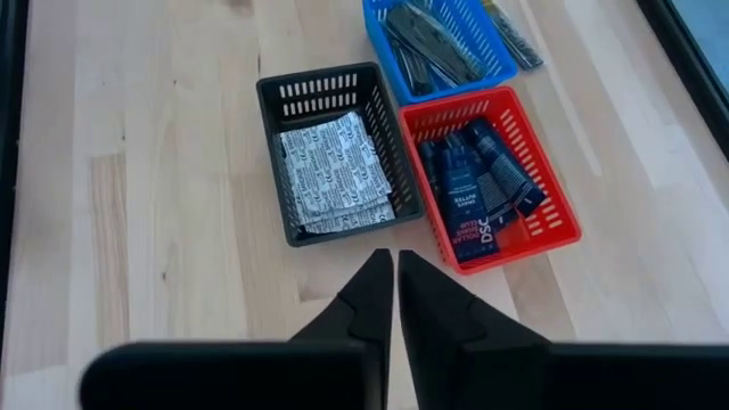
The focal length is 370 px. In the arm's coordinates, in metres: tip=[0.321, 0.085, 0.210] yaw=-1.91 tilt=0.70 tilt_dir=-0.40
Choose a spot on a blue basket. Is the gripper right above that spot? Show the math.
Blue basket: at (472, 24)
Spot straight below the gripper: (362, 312)
Error right in the picture ≈ 0.112 m
Error up in the picture ≈ 0.287 m
Picture right, in the arm's axes = (cos(yaw), sin(yaw)) = (cos(-1.91), sin(-1.91)) = (-0.333, -0.943)
Picture up, in the arm's axes = (-sin(yaw), cos(yaw)) = (0.943, -0.333)
Move = error right × picture right + error up × picture up = 0.112 × (-0.333, -0.943) + 0.287 × (0.943, -0.333) = (0.233, -0.201) m
New position = tip + move = (0.321, 0.085) + (0.233, -0.201) = (0.554, -0.116) m
Distance to move = √(0.233² + (-0.201)²) = 0.308 m
Lined up (within 0.02 m)? 0.308 ≥ 0.02, so no
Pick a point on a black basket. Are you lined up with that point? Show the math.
Black basket: at (304, 98)
Spot straight below the gripper: (362, 312)
Error right in the picture ≈ -0.058 m
Error up in the picture ≈ 0.194 m
Picture right, in the arm's axes = (cos(yaw), sin(yaw)) = (cos(-1.91), sin(-1.91)) = (-0.333, -0.943)
Picture up, in the arm's axes = (-sin(yaw), cos(yaw)) = (0.943, -0.333)
Move = error right × picture right + error up × picture up = -0.058 × (-0.333, -0.943) + 0.194 × (0.943, -0.333) = (0.202, -0.010) m
New position = tip + move = (0.321, 0.085) + (0.202, -0.010) = (0.523, 0.075) m
Distance to move = √(0.202² + (-0.010)²) = 0.202 m
Lined up (within 0.02 m)? 0.202 ≥ 0.02, so no
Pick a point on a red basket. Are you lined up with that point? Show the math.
Red basket: at (542, 232)
Spot straight below the gripper: (362, 312)
Error right in the picture ≈ 0.161 m
Error up in the picture ≈ 0.069 m
Picture right, in the arm's axes = (cos(yaw), sin(yaw)) = (cos(-1.91), sin(-1.91)) = (-0.333, -0.943)
Picture up, in the arm's axes = (-sin(yaw), cos(yaw)) = (0.943, -0.333)
Move = error right × picture right + error up × picture up = 0.161 × (-0.333, -0.943) + 0.069 × (0.943, -0.333) = (0.011, -0.175) m
New position = tip + move = (0.321, 0.085) + (0.011, -0.175) = (0.332, -0.090) m
Distance to move = √(0.011² + (-0.175)²) = 0.175 m
Lined up (within 0.02 m)? 0.175 ≥ 0.02, so no
